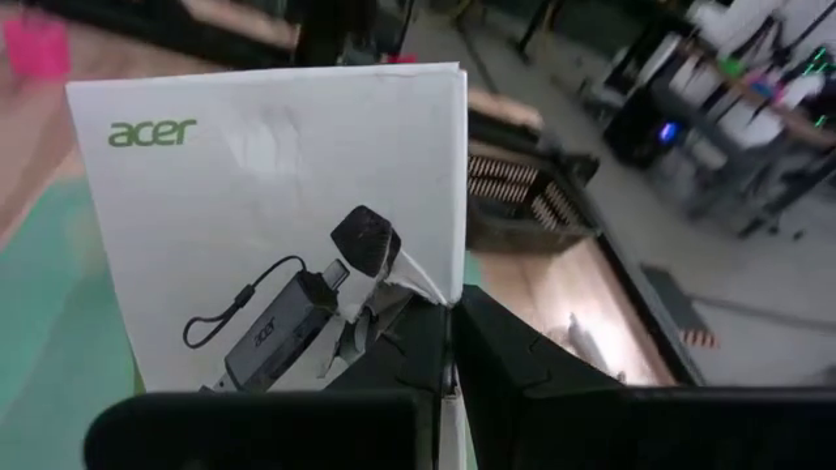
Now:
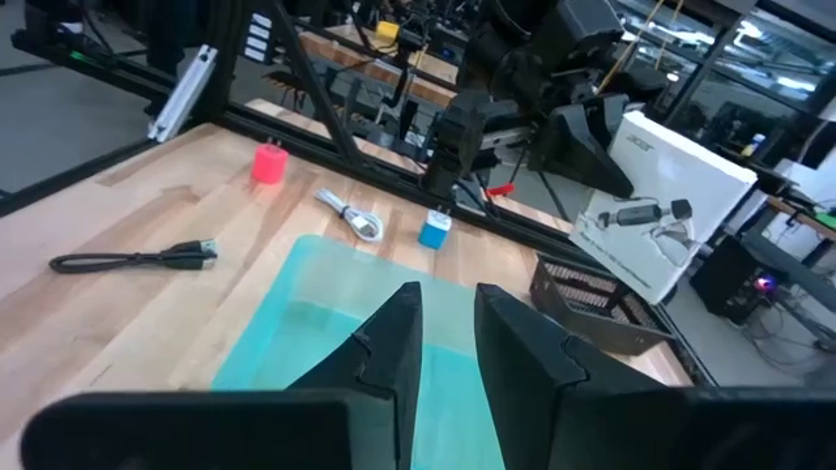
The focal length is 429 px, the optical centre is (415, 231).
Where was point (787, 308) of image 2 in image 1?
[683, 152]
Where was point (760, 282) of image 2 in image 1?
[664, 132]
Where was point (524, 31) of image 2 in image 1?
out of view
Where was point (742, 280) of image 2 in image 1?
[649, 130]
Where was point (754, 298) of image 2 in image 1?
[657, 147]
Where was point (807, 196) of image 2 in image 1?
[714, 39]
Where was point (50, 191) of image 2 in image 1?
out of view
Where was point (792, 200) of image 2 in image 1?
[698, 46]
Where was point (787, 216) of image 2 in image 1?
[692, 63]
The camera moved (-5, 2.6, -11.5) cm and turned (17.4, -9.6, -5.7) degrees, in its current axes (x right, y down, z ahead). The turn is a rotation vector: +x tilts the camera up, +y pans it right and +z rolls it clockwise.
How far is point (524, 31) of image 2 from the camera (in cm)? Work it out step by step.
Match in image 1: out of view, so can't triangulate
Estimated depth ~ 35.7 cm
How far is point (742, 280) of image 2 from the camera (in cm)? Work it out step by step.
Match in image 1: (649, 130)
Lens distortion: small
With the camera's turn undone = (649, 130) rotated by (-17.4, 9.6, 5.7) degrees = (751, 288)
Shift in x = 751 - 742 = 9 px, too small to triangulate
Estimated depth ~ 285.5 cm
